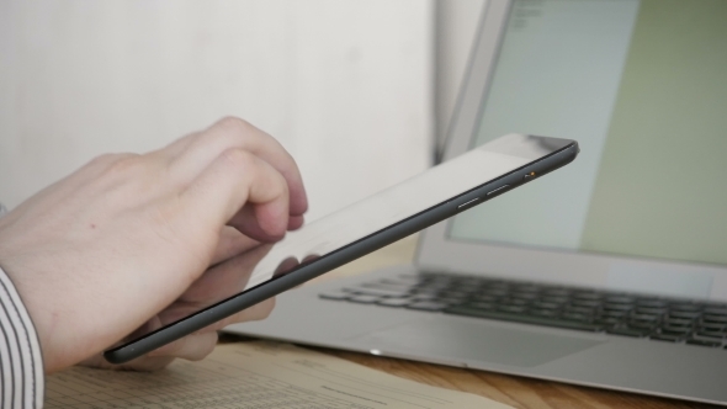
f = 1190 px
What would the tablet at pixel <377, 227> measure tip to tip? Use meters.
0.195
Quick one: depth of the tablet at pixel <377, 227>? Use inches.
17.5
